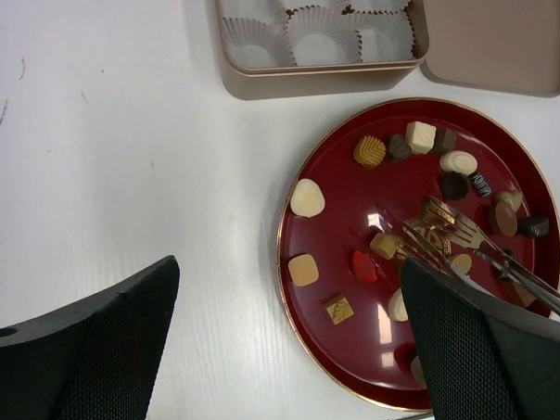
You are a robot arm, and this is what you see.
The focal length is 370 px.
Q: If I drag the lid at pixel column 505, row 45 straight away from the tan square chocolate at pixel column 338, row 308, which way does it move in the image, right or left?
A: right
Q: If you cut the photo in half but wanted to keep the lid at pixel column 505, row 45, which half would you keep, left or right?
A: right
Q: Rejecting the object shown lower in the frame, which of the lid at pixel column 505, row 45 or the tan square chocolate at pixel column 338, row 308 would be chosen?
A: the lid
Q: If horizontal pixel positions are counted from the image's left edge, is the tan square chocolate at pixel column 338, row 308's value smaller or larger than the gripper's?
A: larger
